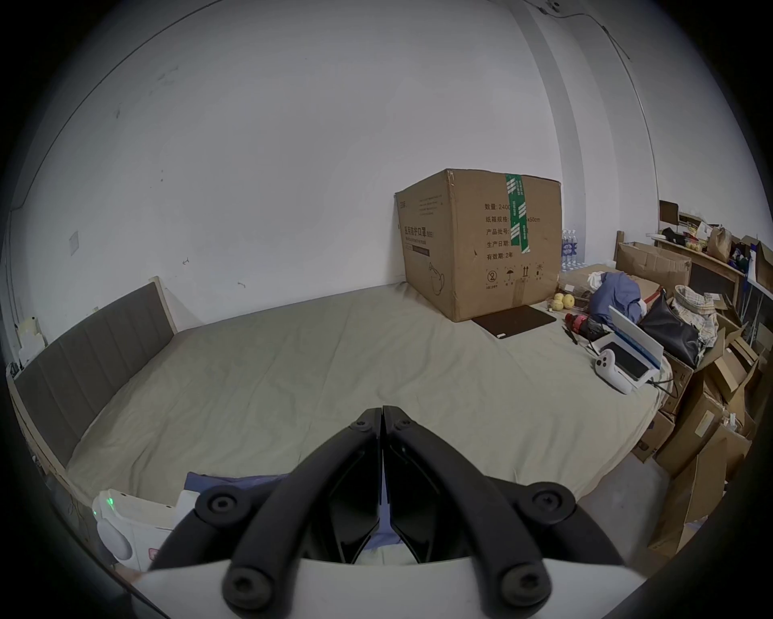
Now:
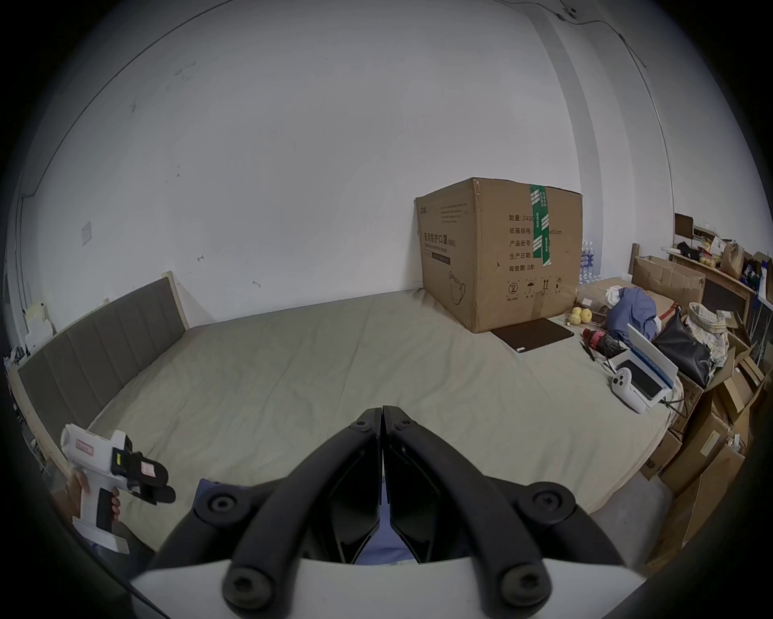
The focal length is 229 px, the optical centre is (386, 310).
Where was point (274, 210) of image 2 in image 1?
[255, 210]
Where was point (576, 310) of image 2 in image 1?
[558, 296]
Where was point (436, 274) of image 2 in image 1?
[417, 267]
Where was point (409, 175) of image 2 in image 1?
[388, 170]
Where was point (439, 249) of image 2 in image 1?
[418, 241]
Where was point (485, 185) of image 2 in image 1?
[459, 175]
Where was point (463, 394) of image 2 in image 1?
[443, 381]
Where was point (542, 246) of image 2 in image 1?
[520, 234]
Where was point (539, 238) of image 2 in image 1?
[516, 226]
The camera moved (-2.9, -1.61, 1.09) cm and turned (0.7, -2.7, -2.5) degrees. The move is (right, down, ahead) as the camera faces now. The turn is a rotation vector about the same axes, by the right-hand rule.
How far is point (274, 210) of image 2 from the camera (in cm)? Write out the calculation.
Match in image 1: (255, 210)
Lens distortion: too large to triangulate
Depth by eye ≈ 102.2 cm
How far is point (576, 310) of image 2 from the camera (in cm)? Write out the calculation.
Match in image 1: (558, 296)
Lens distortion: too large to triangulate
Depth by eye ≈ 70.6 cm
